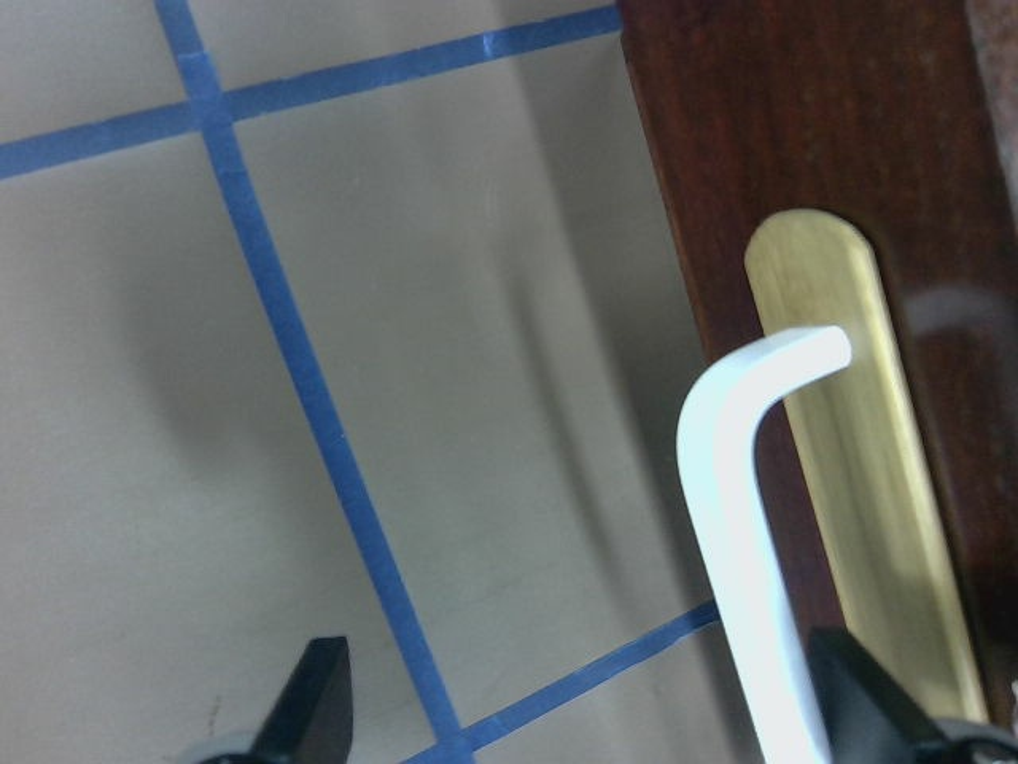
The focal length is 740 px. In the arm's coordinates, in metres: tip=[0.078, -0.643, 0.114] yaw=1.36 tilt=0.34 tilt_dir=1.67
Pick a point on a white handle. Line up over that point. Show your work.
White handle: at (729, 398)
Going straight down, the gripper lands at: (447, 539)
Offset right in the image ≈ 0.023 m
Offset up in the image ≈ 0.054 m
Image right, in the arm's axes = (cos(yaw), sin(yaw)) = (cos(1.36), sin(1.36)) = (0.209, 0.978)
Image up, in the arm's axes = (-sin(yaw), cos(yaw)) = (-0.978, 0.209)
Move = offset right × image right + offset up × image up = 0.023 × (0.209, 0.978) + 0.054 × (-0.978, 0.209) = (-0.048, 0.034) m
New position = tip + move = (0.078, -0.643) + (-0.048, 0.034) = (0.030, -0.609) m
Length of the move = √((-0.048)² + 0.034²) = 0.059 m
Lined up before moving (within 0.02 m)? 0.059 ≥ 0.02, so no
